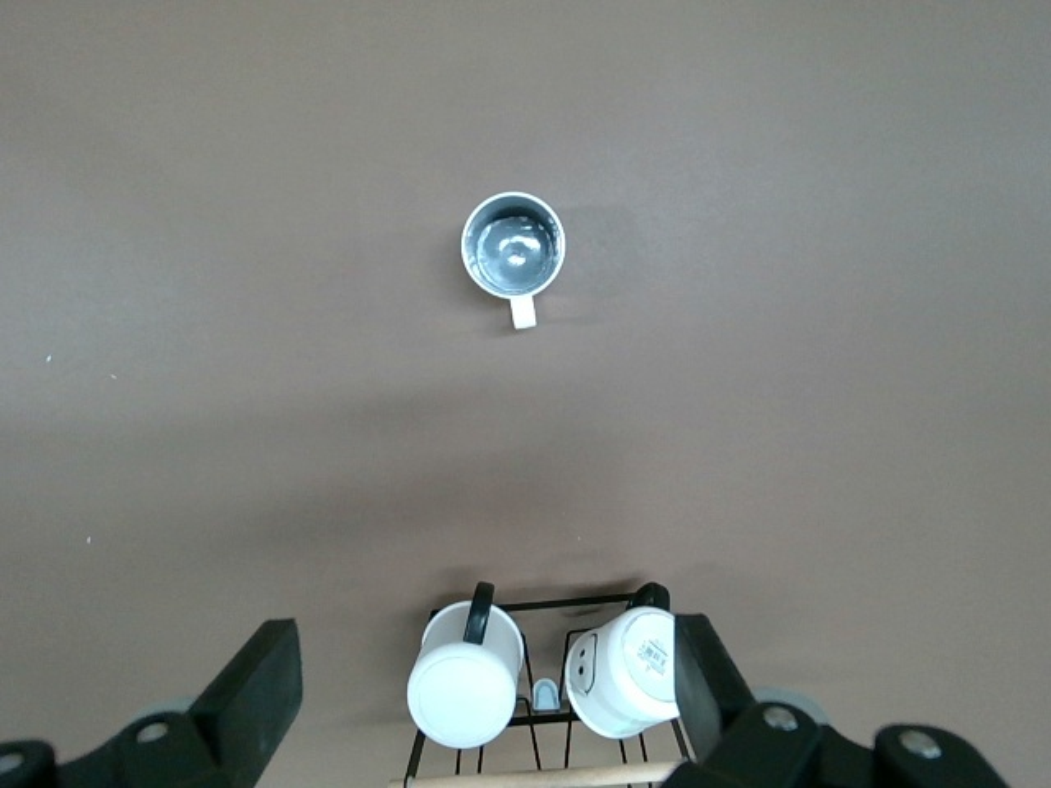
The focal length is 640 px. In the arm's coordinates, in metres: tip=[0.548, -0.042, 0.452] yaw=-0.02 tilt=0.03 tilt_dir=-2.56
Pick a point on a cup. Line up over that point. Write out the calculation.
Cup: at (472, 652)
Where the gripper would land: (524, 396)
Gap right in the picture ≈ -0.041 m
Gap up in the picture ≈ -0.186 m
Picture right, in the arm's axes = (cos(yaw), sin(yaw)) = (cos(-0.02), sin(-0.02)) = (1.000, -0.020)
Picture up, in the arm's axes = (-sin(yaw), cos(yaw)) = (0.020, 1.000)
Move = gap right · picture right + gap up · picture up = -0.041 · (1.000, -0.020) + (-0.186) · (0.020, 1.000) = (-0.045, -0.185) m
Goal = tip + move = (0.548, -0.042) + (-0.045, -0.185) = (0.503, -0.227) m
Length of the move = √((-0.045)² + (-0.185)²) = 0.190 m
Already lined up (within 0.02 m)? 0.190 ≥ 0.02, so no
